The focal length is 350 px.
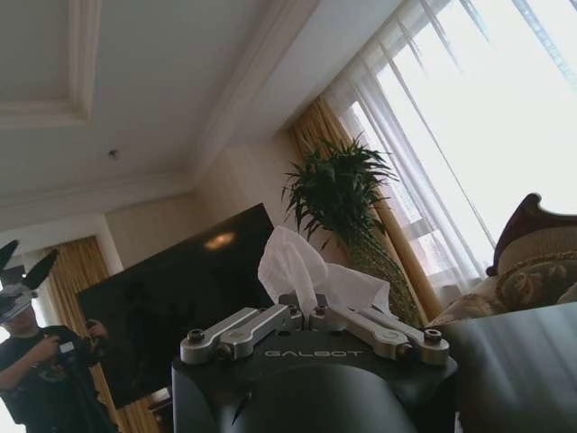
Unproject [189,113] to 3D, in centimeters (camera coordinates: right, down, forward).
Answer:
(-71.5, -79.5, 264.8)

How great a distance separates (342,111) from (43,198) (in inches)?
98.95

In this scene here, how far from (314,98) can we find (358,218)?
120.1cm

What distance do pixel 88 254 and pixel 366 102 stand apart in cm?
304.2

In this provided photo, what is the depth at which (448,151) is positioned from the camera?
2.346 metres

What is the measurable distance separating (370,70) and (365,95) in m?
0.178

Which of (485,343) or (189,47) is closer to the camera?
(485,343)

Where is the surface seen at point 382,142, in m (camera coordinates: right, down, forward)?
(0.755, -0.596, 2.733)

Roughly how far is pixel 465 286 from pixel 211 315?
1.815 m

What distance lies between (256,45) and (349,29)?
58.4 centimetres

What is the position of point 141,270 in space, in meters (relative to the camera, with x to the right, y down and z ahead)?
(-1.058, 0.379, 2.608)

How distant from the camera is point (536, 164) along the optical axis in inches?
77.84

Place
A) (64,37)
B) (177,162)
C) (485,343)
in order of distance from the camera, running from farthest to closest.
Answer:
(177,162) > (64,37) > (485,343)

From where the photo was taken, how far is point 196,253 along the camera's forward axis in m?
2.606

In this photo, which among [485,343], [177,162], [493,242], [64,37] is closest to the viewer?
[485,343]

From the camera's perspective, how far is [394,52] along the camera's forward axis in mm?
2469

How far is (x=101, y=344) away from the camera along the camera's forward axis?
2.052 meters

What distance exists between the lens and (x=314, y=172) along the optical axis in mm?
2211

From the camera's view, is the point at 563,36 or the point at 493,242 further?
the point at 493,242

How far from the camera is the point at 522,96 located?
195.5 centimetres

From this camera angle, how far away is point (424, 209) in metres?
2.612

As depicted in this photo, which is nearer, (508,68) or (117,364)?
(508,68)

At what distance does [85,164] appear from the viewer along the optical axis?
2.654m
